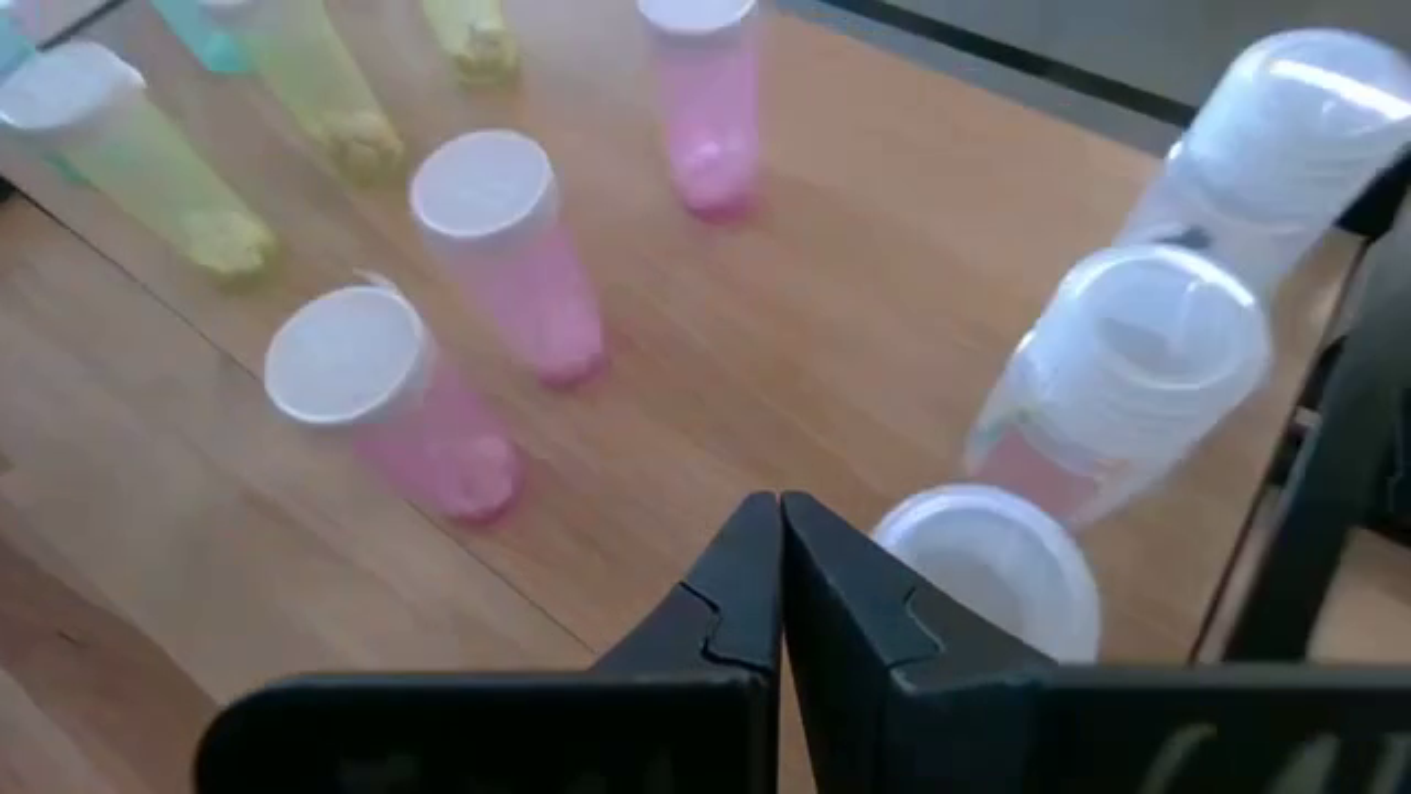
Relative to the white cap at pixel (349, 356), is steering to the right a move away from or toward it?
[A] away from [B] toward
A

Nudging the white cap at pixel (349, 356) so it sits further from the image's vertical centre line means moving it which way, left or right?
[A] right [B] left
B

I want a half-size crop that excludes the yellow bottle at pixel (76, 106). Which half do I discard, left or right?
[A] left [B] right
A

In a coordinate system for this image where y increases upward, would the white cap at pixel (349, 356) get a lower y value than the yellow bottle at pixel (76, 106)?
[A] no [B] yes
B

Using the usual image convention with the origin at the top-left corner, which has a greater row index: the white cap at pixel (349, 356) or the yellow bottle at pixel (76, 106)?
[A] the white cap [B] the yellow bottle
A

